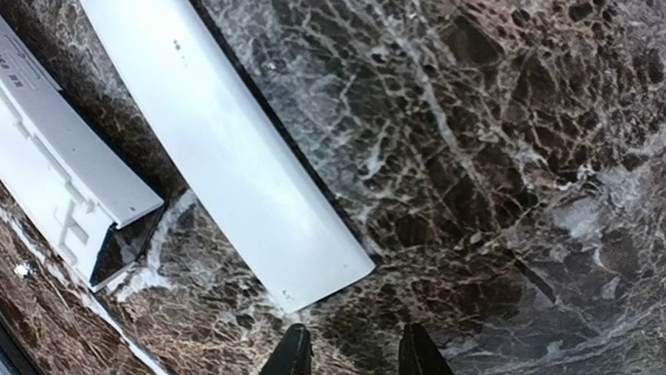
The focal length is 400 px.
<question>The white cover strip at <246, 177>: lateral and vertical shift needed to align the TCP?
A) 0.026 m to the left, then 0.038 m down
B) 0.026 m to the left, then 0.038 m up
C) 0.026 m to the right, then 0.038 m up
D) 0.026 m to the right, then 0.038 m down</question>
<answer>B</answer>
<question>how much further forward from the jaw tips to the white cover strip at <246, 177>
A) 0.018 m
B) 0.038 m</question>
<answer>A</answer>
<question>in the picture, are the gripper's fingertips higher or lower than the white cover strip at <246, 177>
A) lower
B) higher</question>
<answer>A</answer>
